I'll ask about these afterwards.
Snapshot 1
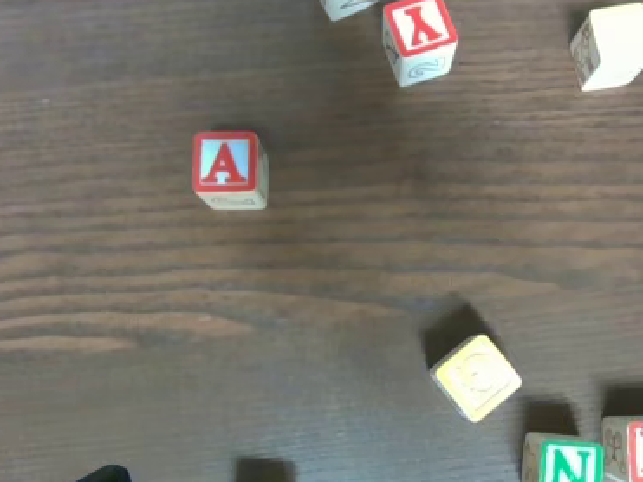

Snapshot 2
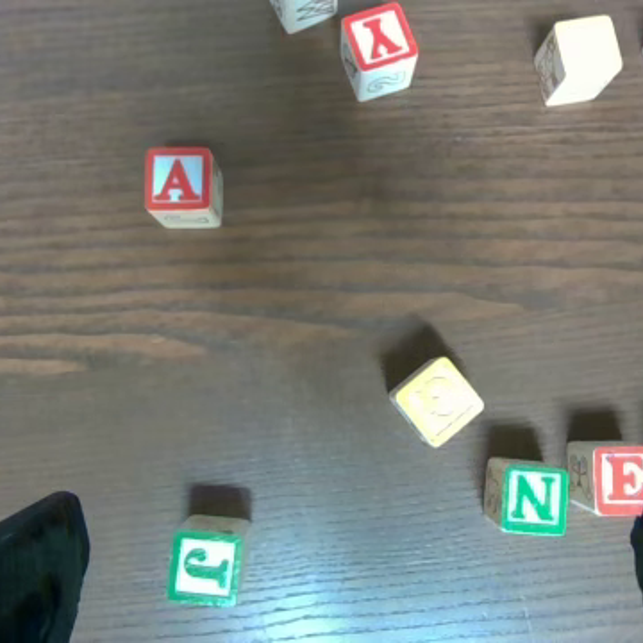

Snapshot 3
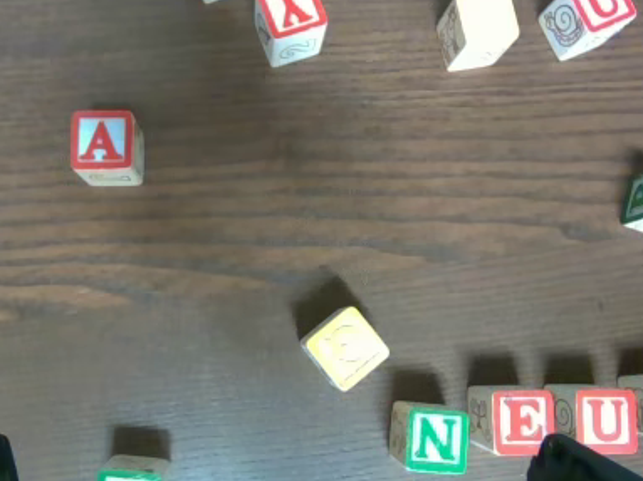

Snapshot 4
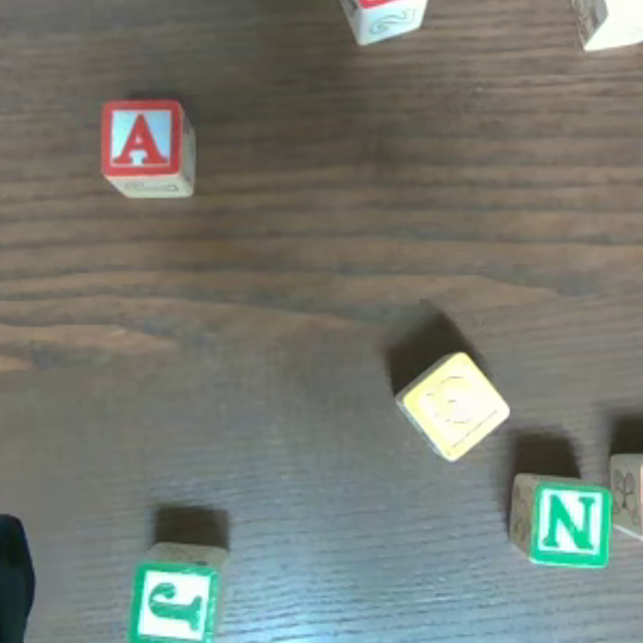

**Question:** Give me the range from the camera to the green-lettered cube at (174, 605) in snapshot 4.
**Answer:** 248 mm

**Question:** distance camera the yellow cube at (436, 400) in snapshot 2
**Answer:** 260 mm

